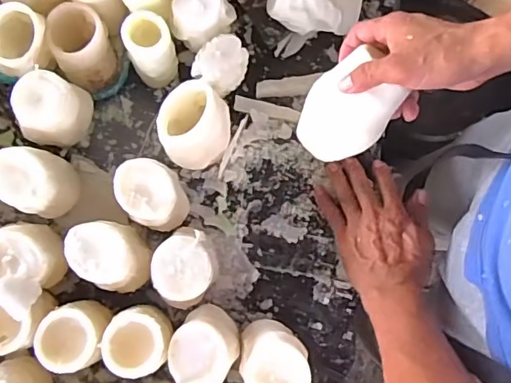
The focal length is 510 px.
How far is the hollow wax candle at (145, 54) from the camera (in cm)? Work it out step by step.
Endpoints: (135, 11), (167, 85)
True size ≈ 9.6 cm
Size in pixels = √((167 − 135)² + (85 − 11)²) = 81 px
Depth = focal length × true size ÷ size in pixels = 510 × 9.6 ÷ 81 = 60.4 cm
